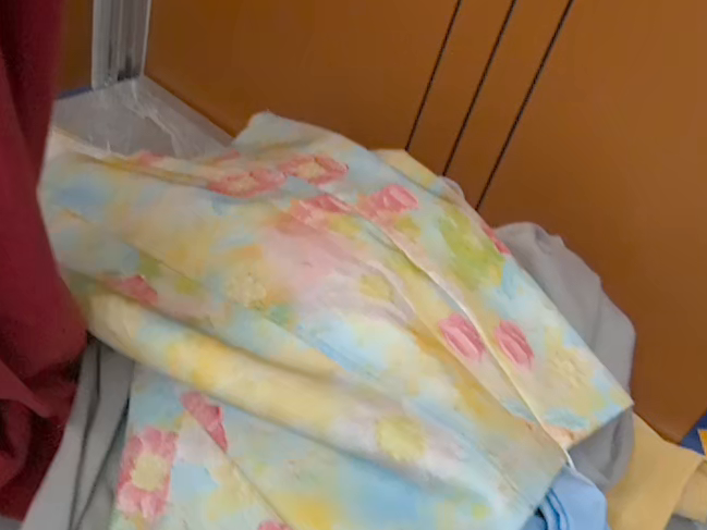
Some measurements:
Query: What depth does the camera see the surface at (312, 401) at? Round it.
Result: roughly 33 cm
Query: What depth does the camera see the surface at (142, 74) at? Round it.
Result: roughly 78 cm
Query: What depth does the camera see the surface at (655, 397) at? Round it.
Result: roughly 57 cm
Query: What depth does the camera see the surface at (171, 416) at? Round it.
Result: roughly 35 cm
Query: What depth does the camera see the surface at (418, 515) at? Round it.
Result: roughly 31 cm
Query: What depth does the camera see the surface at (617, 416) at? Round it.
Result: roughly 48 cm
